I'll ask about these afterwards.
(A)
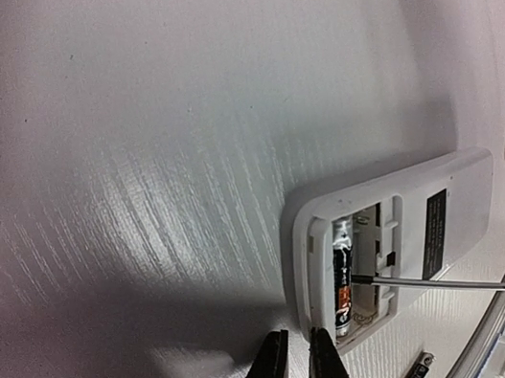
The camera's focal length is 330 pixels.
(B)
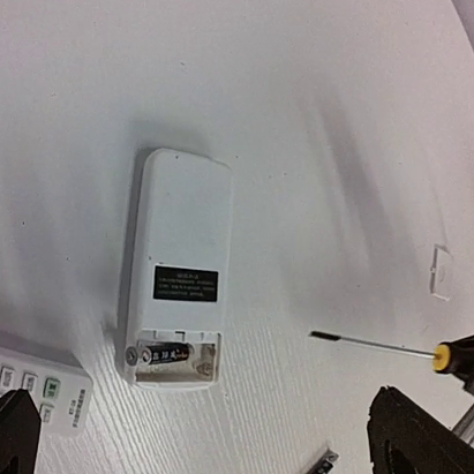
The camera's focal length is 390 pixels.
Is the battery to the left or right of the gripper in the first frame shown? right
